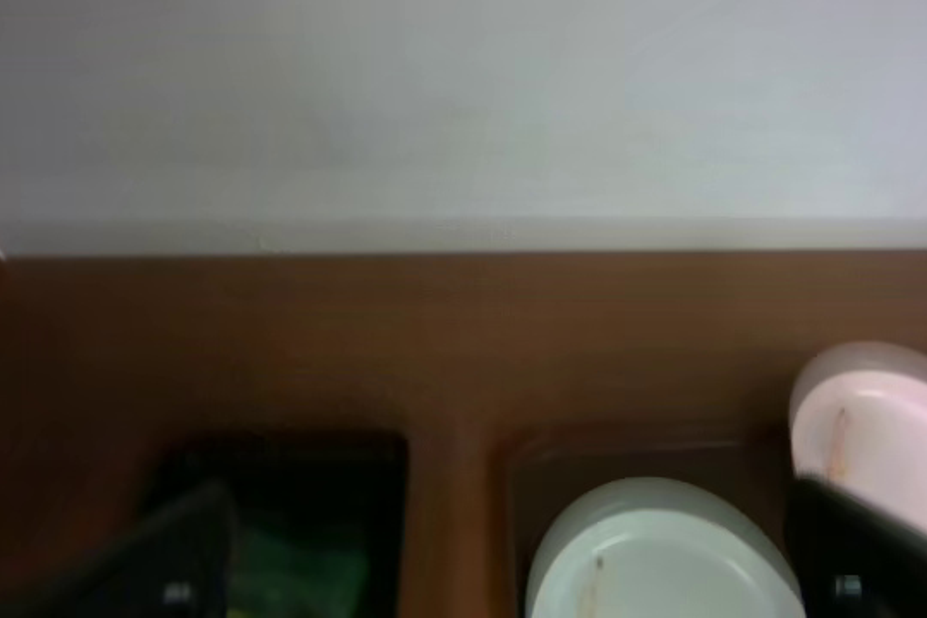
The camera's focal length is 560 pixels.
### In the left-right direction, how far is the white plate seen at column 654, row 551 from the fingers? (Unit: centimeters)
10.1 centimeters right.

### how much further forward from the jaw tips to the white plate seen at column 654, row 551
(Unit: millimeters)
218 millimeters.

